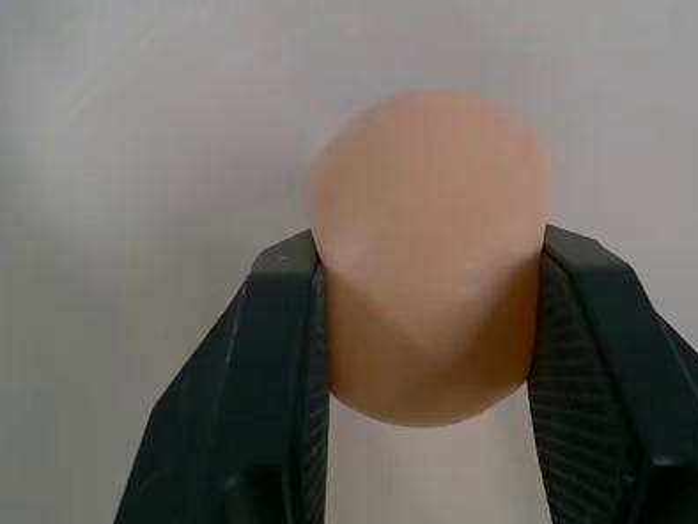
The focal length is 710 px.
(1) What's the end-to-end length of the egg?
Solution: about 0.043 metres
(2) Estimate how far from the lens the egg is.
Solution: about 0.079 metres
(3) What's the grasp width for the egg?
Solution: about 0.025 metres
